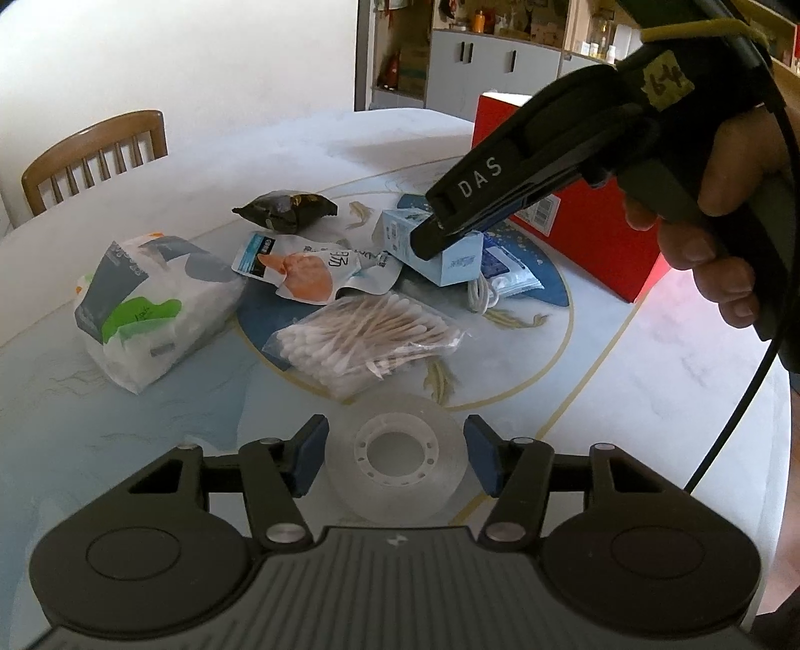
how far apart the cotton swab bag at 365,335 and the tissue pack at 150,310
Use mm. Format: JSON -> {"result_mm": 119}
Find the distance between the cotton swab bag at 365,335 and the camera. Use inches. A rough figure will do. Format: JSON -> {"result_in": 7}
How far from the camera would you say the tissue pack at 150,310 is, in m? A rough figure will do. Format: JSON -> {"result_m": 0.17}
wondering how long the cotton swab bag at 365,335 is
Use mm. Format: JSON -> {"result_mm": 81}
